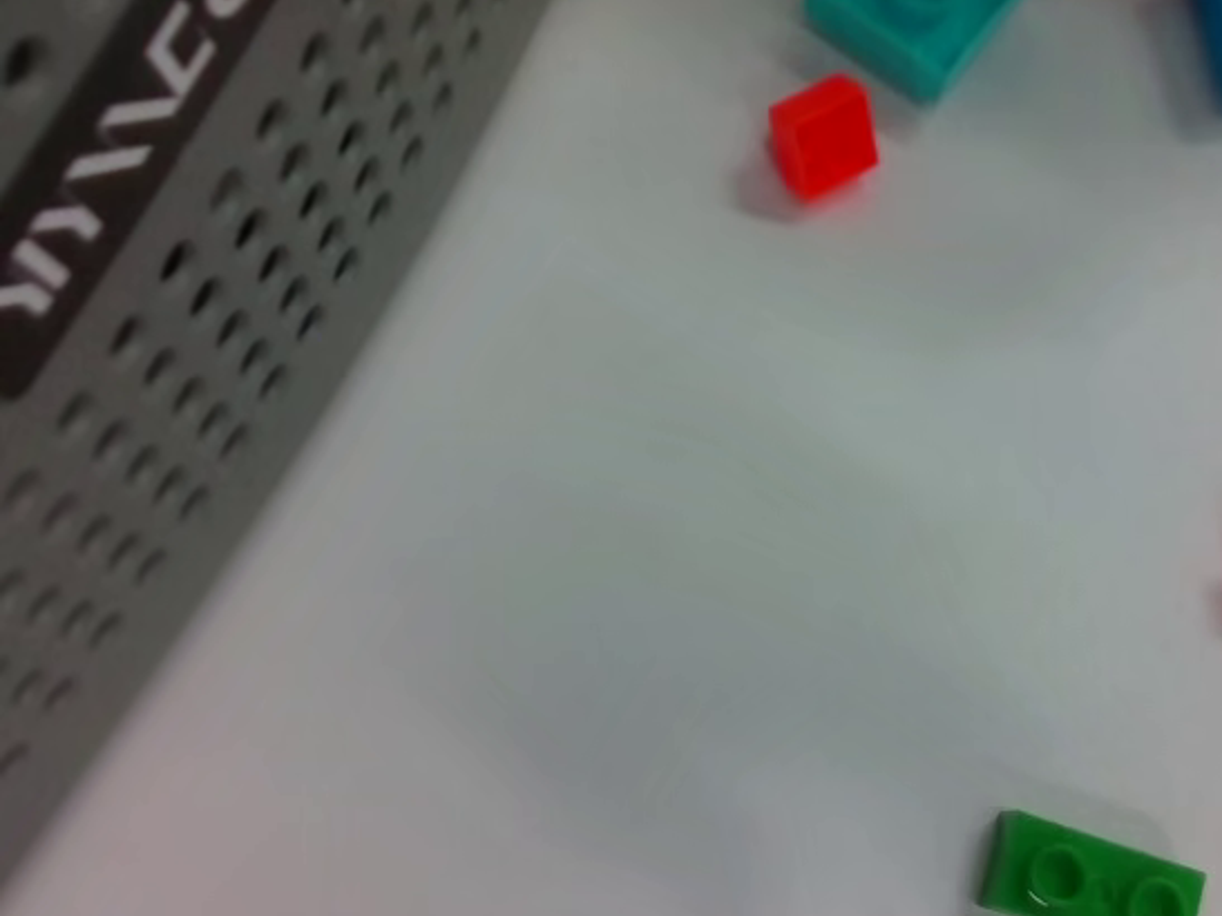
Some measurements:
Prompt: Which side edge of the image, left or right, would the green block at column 1080, row 885 reach if pushed sideways along the longest route out?
1. right 2. left
Response: 2

Prompt: If the robot turned its wrist camera as little as possible so that the small red cube at column 820, row 128 ended up dead centre, would it turn right or left?
1. right 2. left
Response: 1

